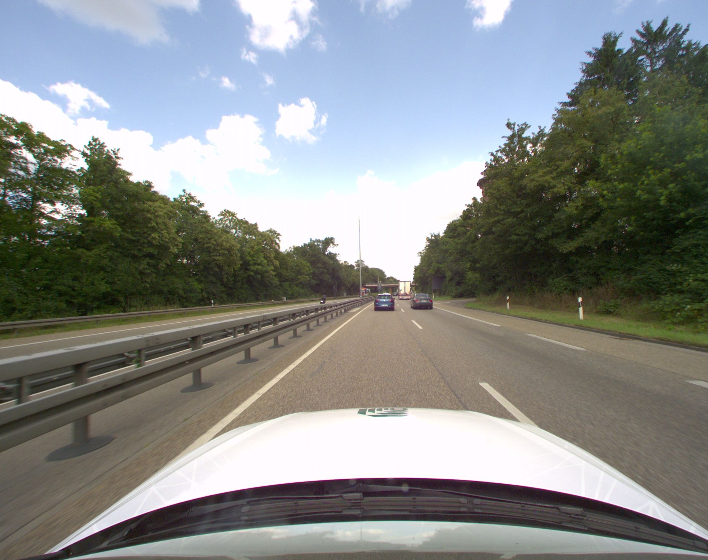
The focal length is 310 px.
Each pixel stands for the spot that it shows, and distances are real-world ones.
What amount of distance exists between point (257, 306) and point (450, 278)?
1286 inches

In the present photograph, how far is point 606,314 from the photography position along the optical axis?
542 inches

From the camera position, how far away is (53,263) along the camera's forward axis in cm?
2008

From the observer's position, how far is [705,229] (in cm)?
1045

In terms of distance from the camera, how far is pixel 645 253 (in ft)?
43.8

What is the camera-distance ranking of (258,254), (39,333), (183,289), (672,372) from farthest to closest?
1. (258,254)
2. (183,289)
3. (39,333)
4. (672,372)

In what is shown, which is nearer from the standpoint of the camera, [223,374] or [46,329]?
[223,374]

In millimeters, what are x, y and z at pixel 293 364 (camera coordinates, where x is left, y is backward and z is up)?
(1301, -6721, -1814)

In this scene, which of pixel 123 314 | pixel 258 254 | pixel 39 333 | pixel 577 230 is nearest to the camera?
pixel 39 333

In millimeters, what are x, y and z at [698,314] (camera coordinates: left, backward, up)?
(-12302, -9868, -1209)

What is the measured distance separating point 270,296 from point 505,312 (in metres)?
40.7

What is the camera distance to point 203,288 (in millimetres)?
35182

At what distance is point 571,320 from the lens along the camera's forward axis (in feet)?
43.1

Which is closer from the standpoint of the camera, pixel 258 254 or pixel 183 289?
pixel 183 289

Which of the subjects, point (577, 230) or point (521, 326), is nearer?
point (521, 326)

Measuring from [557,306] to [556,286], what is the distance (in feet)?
6.50

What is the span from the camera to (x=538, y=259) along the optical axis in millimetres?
21546

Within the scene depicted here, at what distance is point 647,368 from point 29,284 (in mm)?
27691

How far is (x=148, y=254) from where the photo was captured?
2689 cm

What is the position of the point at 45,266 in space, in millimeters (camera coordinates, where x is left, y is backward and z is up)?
(18295, -19869, 746)

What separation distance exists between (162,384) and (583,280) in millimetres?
20346

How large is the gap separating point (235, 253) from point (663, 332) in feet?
121

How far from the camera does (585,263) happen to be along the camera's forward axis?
17.0 meters
